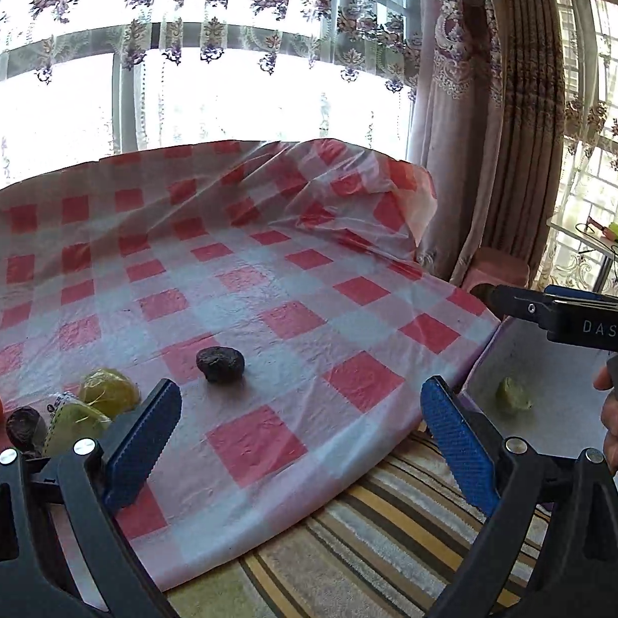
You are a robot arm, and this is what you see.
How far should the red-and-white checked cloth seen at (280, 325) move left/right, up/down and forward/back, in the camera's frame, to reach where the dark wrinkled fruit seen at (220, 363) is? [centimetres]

4.3 cm left, 2.3 cm down and 9.0 cm back

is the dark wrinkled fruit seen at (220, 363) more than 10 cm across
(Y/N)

N

